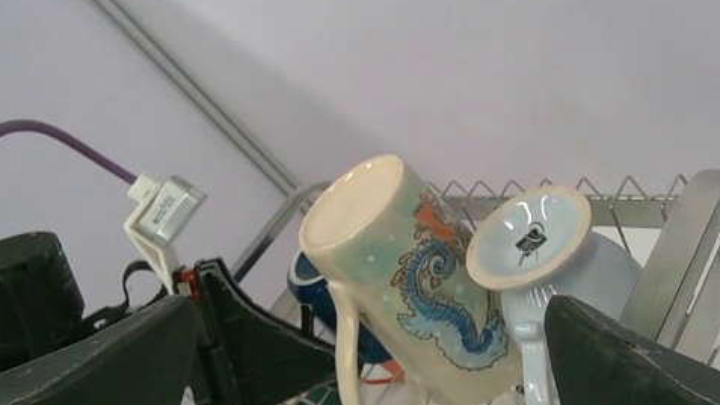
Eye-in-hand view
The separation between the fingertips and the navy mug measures 10.1 inches.
